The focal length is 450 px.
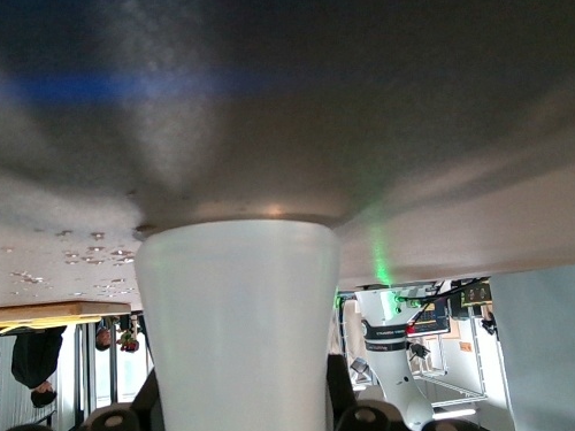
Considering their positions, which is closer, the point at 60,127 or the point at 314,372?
the point at 60,127

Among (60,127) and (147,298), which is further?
(147,298)

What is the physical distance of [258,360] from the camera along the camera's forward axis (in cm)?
11.8

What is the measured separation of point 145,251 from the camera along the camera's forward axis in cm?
12.9

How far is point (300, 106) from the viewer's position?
0.062 metres

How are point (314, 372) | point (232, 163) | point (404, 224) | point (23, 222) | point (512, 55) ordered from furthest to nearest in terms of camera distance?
point (404, 224), point (314, 372), point (23, 222), point (232, 163), point (512, 55)

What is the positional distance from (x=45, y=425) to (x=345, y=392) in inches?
3.16

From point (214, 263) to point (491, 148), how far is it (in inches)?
2.84

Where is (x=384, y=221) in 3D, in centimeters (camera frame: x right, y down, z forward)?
(3.2, 0.2, 14.8)

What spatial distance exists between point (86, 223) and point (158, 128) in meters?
0.064

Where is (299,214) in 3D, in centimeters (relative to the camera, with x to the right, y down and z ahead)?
(0.3, 0.0, 12.7)

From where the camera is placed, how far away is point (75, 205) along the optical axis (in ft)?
0.325

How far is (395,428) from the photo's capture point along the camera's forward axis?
0.117 metres

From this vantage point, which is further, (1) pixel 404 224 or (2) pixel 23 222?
(1) pixel 404 224

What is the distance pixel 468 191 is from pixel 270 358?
6.9 centimetres

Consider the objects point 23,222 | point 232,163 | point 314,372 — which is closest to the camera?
point 232,163

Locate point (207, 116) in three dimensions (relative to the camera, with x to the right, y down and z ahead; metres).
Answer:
(-0.011, -0.014, 0.063)

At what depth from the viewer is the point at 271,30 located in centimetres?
4.6

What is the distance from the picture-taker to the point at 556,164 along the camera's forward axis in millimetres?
101

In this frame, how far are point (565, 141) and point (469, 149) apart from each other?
0.060 feet

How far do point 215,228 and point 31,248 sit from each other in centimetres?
6.8

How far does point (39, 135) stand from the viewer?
6.3 cm

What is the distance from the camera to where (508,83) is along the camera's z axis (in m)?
0.061
